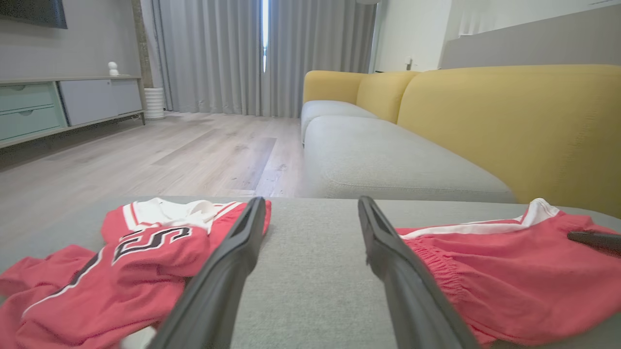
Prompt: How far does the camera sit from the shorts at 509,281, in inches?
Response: 8in, roughly.

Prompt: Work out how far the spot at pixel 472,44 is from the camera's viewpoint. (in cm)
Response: I'd estimate 136cm.

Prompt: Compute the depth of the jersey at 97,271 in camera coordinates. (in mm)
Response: Depth: 192mm.

